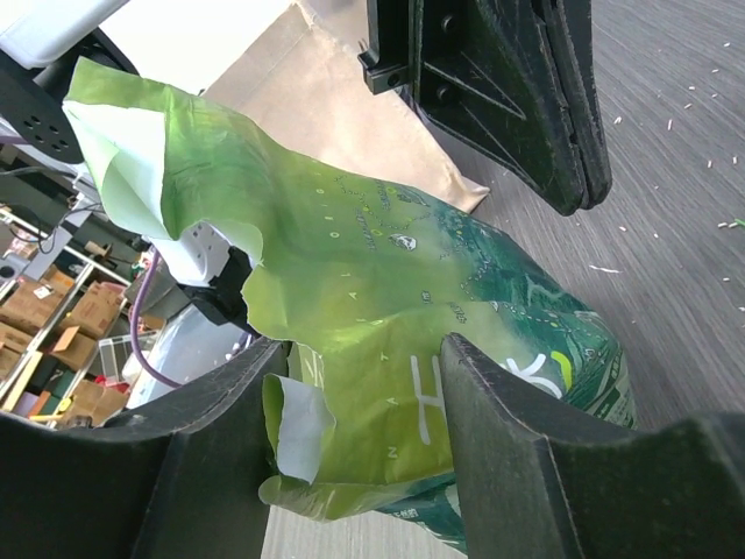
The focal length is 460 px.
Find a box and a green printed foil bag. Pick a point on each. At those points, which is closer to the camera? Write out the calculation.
Box: at (76, 348), depth ≈ 368.1 cm
Green printed foil bag: at (370, 270), depth ≈ 16.8 cm
Comparison: 16.8 < 368.1
Answer: green printed foil bag
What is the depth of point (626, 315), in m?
0.293
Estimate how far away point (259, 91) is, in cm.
40.8
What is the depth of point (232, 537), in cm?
8.6
